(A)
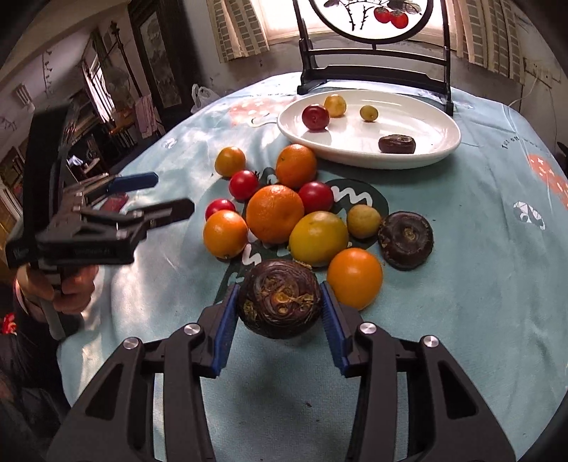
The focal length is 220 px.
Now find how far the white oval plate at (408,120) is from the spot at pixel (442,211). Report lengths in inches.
7.8 inches

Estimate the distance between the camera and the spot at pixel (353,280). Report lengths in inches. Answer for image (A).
It's 4.6 inches away.

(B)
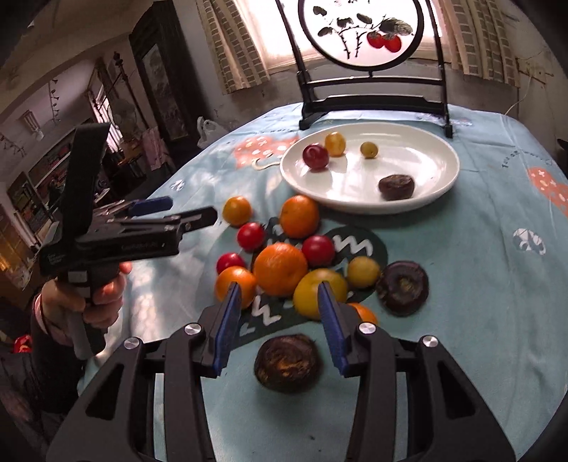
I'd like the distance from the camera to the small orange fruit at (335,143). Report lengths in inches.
12.6 inches or so.

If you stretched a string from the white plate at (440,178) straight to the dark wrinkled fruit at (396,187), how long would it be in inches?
About 3.4 inches.

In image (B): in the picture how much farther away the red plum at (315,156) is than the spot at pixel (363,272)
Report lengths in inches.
Approximately 5.0 inches.

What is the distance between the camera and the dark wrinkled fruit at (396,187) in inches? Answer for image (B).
Depth: 8.1 inches.

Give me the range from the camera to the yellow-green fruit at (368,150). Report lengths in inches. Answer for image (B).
I'd say 11.6 inches.

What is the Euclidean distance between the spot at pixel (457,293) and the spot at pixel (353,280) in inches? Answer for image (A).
Approximately 3.4 inches.

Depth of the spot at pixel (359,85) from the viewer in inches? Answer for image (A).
About 17.1 inches.

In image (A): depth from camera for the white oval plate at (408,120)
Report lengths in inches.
10.7 inches, roughly.

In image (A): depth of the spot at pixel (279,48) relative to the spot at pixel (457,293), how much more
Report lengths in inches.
Just about 32.3 inches.

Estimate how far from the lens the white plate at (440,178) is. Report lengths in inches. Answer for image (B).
Its depth is about 8.7 inches.

